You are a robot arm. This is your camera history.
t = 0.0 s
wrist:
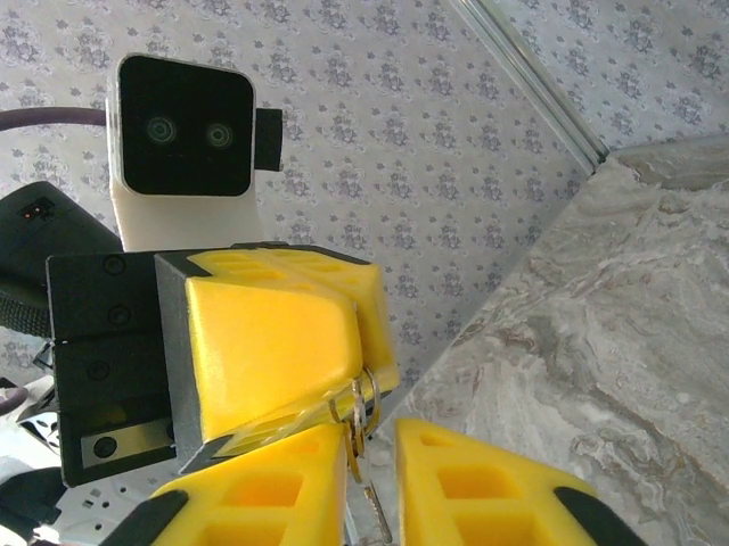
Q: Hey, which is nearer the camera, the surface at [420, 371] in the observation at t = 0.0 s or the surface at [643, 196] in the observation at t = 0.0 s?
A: surface at [643, 196] in the observation at t = 0.0 s
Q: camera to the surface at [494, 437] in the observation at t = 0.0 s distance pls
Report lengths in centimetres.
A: 52.2
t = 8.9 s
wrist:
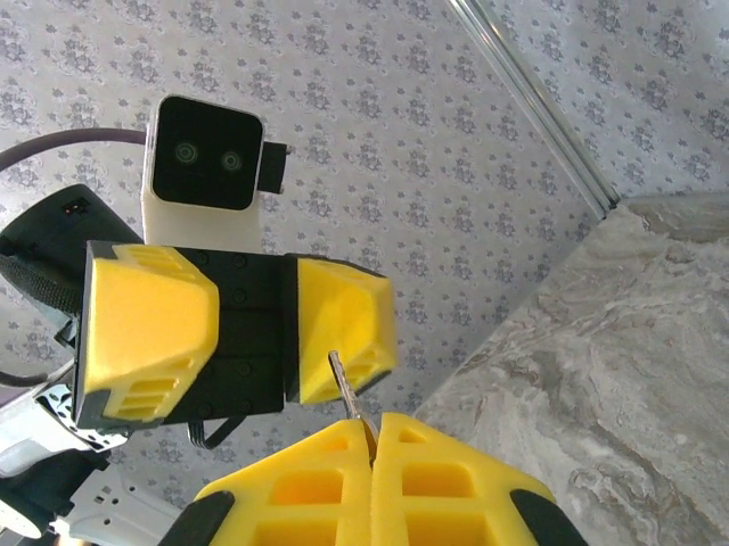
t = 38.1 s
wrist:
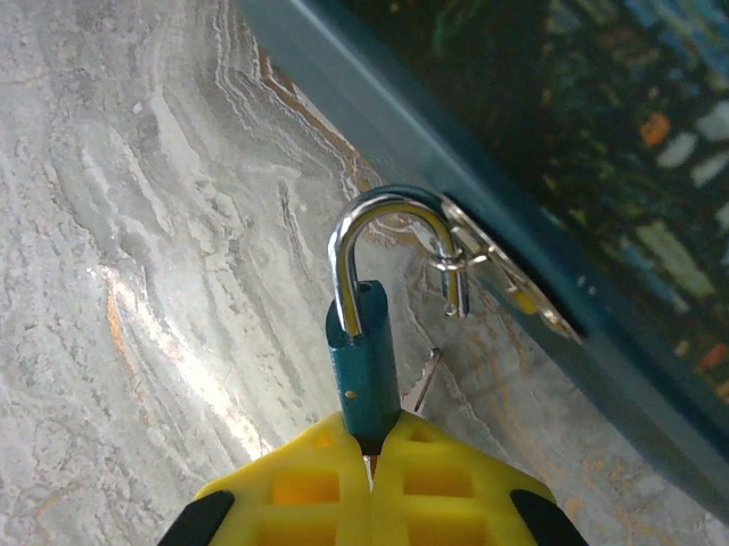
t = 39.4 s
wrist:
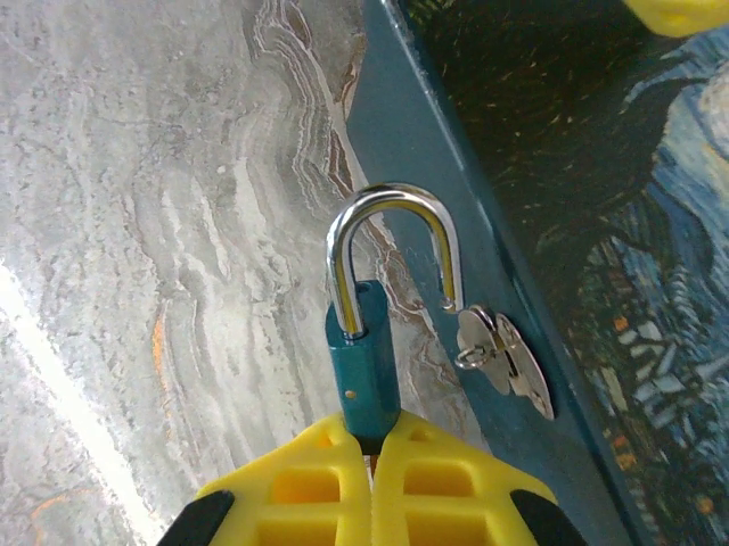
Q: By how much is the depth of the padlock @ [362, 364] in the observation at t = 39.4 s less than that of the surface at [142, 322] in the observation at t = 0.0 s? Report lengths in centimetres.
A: 5.0
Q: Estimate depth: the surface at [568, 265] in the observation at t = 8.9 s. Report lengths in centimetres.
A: 74.3
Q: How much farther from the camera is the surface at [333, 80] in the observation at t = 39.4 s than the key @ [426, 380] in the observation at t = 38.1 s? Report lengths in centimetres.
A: 3.7
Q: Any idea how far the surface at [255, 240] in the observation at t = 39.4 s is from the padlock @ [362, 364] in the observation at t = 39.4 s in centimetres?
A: 8.0
